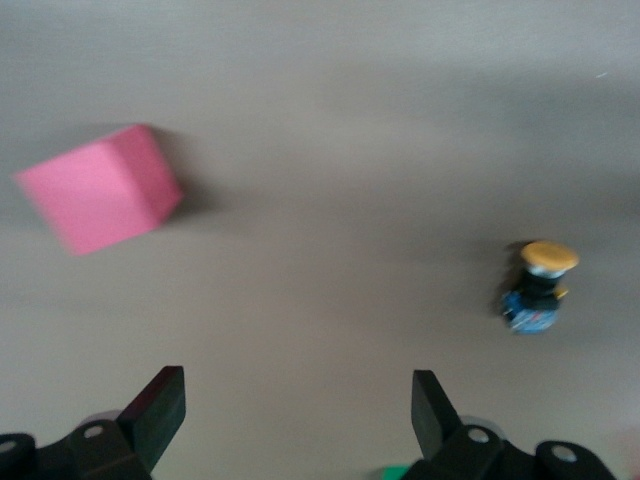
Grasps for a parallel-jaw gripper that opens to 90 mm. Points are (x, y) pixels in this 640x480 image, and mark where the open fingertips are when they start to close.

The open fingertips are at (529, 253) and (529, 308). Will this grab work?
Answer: No

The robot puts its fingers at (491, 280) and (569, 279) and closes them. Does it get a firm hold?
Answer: Yes

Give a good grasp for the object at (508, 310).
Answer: [[496, 281], [561, 282]]

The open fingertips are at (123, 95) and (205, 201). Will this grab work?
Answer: No

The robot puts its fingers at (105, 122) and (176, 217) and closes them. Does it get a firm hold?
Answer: Yes

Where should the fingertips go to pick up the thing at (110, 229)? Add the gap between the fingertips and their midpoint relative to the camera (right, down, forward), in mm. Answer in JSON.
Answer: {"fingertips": [[82, 120], [139, 241]], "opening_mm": 88, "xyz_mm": [-144, -40, 263]}

